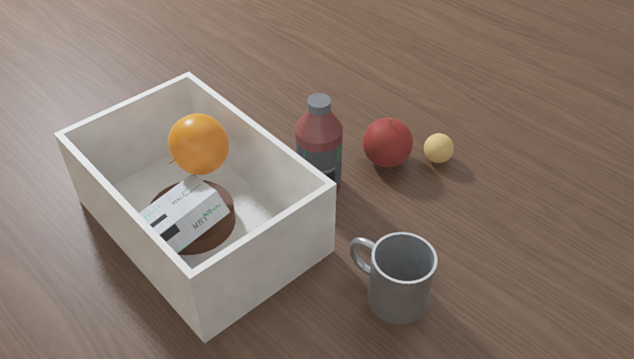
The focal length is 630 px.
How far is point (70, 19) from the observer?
1209mm

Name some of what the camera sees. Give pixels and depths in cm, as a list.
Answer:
- ball (438, 148): 88.8 cm
- bottle (321, 137): 79.1 cm
- mug (398, 265): 75.6 cm
- box (185, 212): 72.2 cm

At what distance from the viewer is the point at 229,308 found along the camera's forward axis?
0.700m

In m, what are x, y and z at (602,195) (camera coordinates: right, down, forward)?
(0.398, 0.022, 0.871)

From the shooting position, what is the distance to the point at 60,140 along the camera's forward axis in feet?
2.520

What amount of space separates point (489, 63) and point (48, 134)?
0.744m

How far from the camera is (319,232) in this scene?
0.748 m

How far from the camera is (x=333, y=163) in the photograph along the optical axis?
2.704 ft

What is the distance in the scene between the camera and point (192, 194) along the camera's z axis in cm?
74.9

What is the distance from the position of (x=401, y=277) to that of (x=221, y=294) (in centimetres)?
22.6

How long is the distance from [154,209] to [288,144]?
10.14 inches

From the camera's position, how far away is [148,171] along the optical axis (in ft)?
2.949

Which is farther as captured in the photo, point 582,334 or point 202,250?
point 202,250

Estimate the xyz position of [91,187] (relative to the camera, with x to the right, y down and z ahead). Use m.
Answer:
(-0.274, 0.010, 0.762)

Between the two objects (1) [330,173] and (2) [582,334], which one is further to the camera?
(1) [330,173]

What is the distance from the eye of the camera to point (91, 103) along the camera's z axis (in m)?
1.018

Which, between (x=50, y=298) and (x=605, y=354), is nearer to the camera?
(x=605, y=354)

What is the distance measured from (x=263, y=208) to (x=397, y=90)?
34.3 cm
